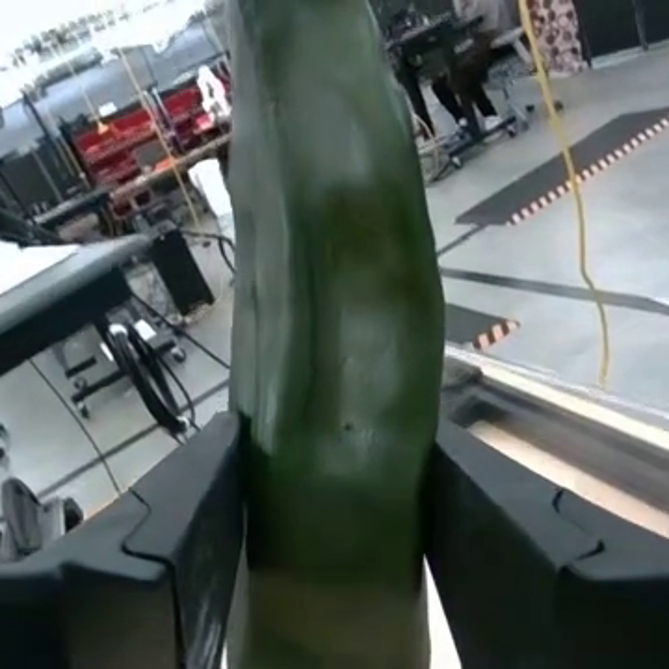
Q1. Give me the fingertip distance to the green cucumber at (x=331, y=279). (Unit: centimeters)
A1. 3.4

